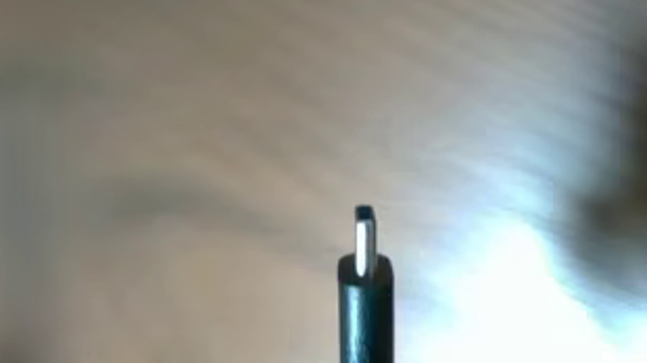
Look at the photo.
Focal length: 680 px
is the charger at (362, 301) nearer to camera compared to pixel (301, 149)
Write 1 for yes and 0 for no. Answer: 1
What's the as-the-crow-flies distance from the charger at (362, 301) to pixel (299, 218)? Answer: The vector from the charger at (362, 301) to pixel (299, 218) has a length of 8.8 centimeters.
Determine the distance from pixel (99, 259) to pixel (345, 9). Answer: The actual distance between pixel (99, 259) and pixel (345, 9) is close to 13.7 centimeters.
Determine whether pixel (115, 17) is positioned at a distance of less than 10 centimeters from the camera. Write 1 for yes and 0 for no. Answer: 0
What's the distance to pixel (299, 218) from the camera position? Answer: The distance between the lens and pixel (299, 218) is 17.1 centimeters.
